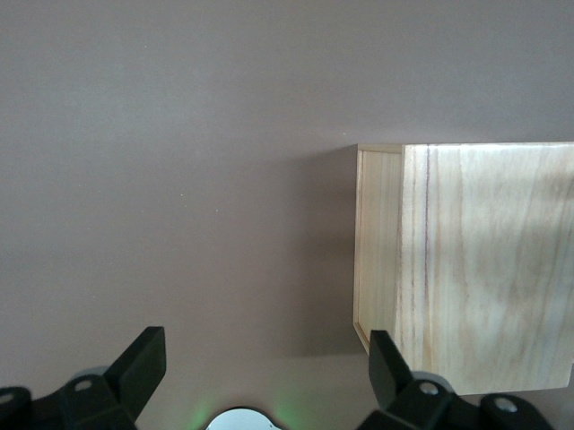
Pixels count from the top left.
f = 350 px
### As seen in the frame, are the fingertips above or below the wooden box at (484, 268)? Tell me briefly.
In the frame, the fingertips are below the wooden box at (484, 268).

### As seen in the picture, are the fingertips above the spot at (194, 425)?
Yep.

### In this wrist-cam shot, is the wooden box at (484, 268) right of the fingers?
yep

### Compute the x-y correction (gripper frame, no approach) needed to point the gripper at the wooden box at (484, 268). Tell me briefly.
It's 258 mm right and 25 mm down.

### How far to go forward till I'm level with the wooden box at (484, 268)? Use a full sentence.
Only counting the approach direction, the wooden box at (484, 268) is forward of the fingertip plane by 274 mm.

